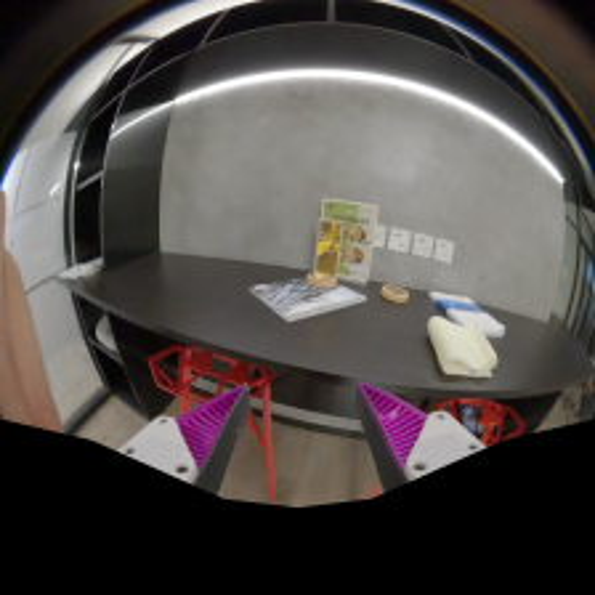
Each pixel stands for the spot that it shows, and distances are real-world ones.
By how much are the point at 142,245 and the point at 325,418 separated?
1.438m

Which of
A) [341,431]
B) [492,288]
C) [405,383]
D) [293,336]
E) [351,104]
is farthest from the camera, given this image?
[341,431]

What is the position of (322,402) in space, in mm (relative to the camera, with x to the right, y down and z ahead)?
(145, 617, 1258)

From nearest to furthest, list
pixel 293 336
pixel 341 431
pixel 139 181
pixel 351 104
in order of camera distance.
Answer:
pixel 293 336 < pixel 351 104 < pixel 139 181 < pixel 341 431

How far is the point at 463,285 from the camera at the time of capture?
0.825 m

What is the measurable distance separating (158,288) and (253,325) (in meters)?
0.415

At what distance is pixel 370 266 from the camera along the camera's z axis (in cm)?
91.3

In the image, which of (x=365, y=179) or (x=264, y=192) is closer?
(x=365, y=179)

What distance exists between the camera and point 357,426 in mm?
1232

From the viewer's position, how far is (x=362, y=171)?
79.0 cm

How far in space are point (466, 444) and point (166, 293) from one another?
773 millimetres

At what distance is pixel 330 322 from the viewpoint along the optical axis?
0.584 meters

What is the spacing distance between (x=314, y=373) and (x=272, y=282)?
0.460 meters

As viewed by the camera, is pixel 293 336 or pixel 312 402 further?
pixel 312 402

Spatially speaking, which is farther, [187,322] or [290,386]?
[290,386]

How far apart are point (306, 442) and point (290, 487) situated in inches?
13.48

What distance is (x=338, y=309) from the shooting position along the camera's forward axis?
2.177 feet

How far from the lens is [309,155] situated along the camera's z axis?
81.5 centimetres

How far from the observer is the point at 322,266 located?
77.7cm

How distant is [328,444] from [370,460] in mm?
291

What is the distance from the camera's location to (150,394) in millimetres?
1091

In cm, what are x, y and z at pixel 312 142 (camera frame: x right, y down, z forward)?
(5.7, -62.8, 79.1)

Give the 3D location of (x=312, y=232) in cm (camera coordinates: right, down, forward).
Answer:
(5.8, -26.4, 92.6)
